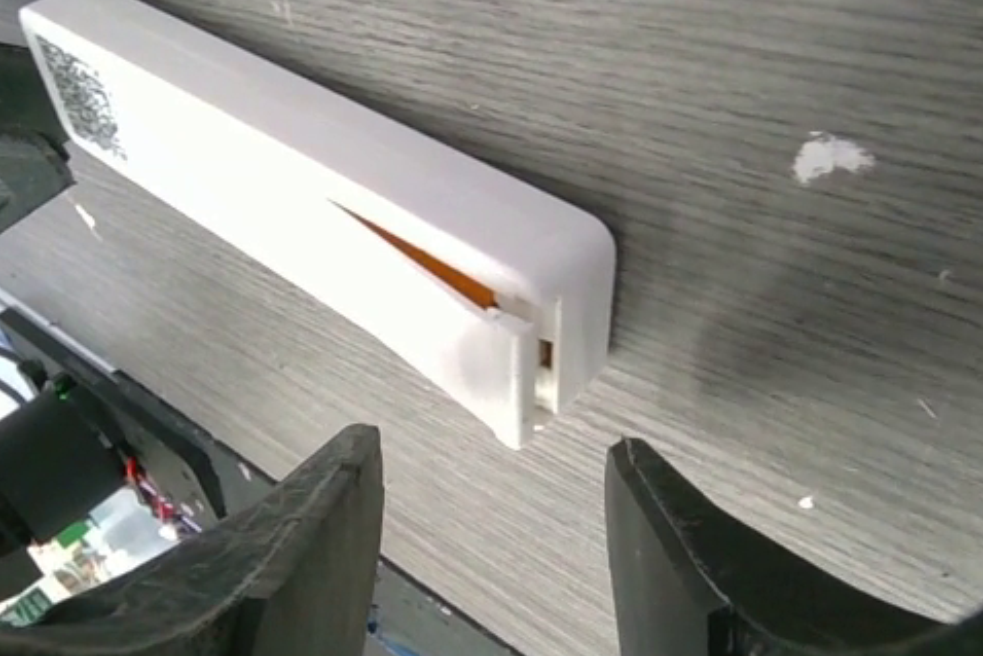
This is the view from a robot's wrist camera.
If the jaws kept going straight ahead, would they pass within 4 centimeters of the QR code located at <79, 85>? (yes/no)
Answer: no
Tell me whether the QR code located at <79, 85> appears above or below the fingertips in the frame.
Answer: The QR code located at <79, 85> appears above the fingertips in the frame.
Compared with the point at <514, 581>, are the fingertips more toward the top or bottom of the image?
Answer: The fingertips are closer to the top edge than the point at <514, 581>.
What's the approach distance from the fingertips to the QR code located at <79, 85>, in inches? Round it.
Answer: 3 inches along the approach axis.
